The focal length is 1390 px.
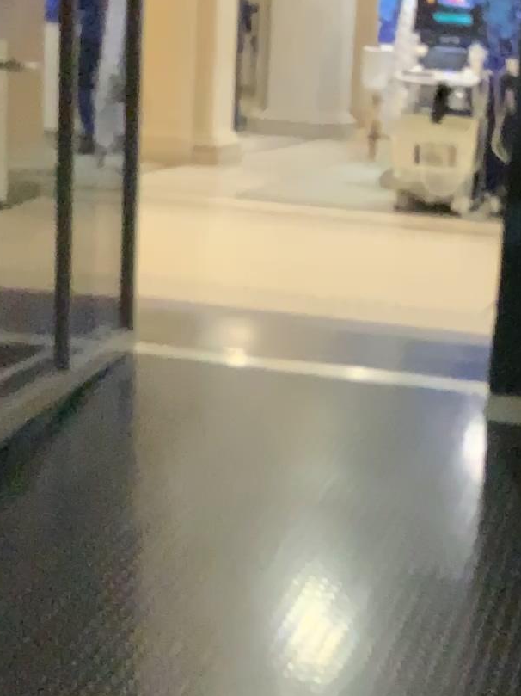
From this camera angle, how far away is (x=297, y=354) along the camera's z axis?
5.00 metres

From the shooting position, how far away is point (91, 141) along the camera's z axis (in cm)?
486

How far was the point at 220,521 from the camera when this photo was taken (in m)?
3.60

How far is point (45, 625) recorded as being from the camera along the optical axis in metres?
3.07

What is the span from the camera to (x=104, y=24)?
15.9 feet

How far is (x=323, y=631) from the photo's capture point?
304 cm

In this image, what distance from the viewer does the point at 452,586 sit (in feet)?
10.7

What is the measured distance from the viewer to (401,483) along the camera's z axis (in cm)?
389

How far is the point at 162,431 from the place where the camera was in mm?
4248
